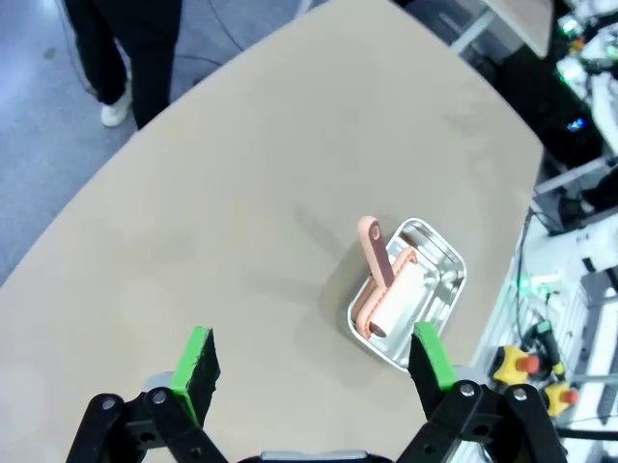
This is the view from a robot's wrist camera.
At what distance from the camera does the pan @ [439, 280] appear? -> roughly 502 millimetres
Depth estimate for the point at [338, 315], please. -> roughly 448 millimetres
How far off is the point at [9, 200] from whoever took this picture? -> roughly 1020 millimetres
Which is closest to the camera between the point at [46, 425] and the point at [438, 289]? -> the point at [46, 425]
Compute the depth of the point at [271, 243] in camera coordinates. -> roughly 446 millimetres
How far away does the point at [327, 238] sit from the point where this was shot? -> roughly 472 millimetres
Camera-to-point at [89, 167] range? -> roughly 1172 millimetres
